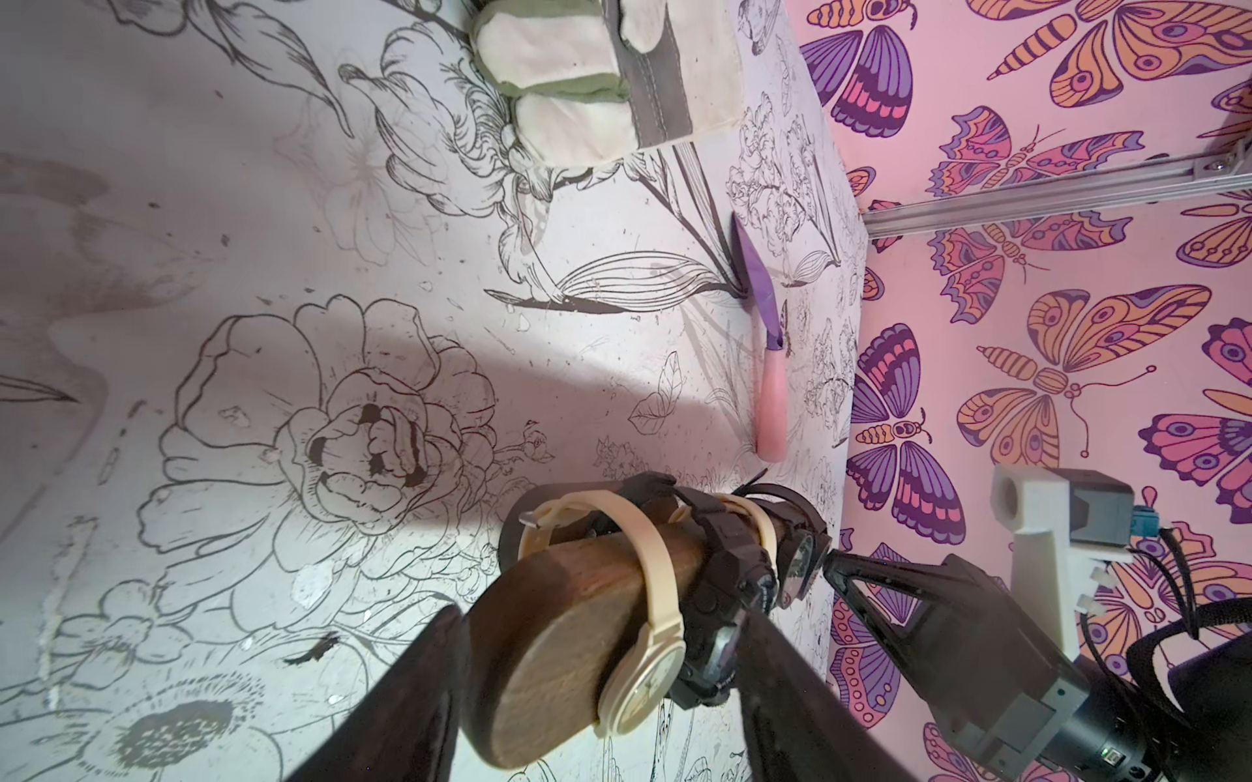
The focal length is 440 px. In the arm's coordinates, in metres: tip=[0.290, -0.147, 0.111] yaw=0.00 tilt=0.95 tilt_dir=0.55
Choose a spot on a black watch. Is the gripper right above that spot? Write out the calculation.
Black watch: at (737, 584)
Where the gripper would land: (536, 597)
Gap right in the image ≈ 0.072 m
Gap up in the image ≈ -0.017 m, after correcting for the viewing angle (in raw pixels, the point is above the landing spot)
Image right, in the arm's axes = (cos(yaw), sin(yaw)) = (cos(0.00), sin(0.00)) = (1.000, 0.000)
Image up, in the arm's axes = (-sin(yaw), cos(yaw)) = (0.000, 1.000)
Move = gap right × image right + gap up × image up = 0.072 × (1.000, 0.000) + (-0.017) × (0.000, 1.000) = (0.072, -0.017) m
New position = tip + move = (0.290, -0.147) + (0.072, -0.017) = (0.362, -0.164) m
Length of the move = √(0.072² + (-0.017)²) = 0.074 m
Lined up (within 0.02 m)? 0.074 ≥ 0.02, so no
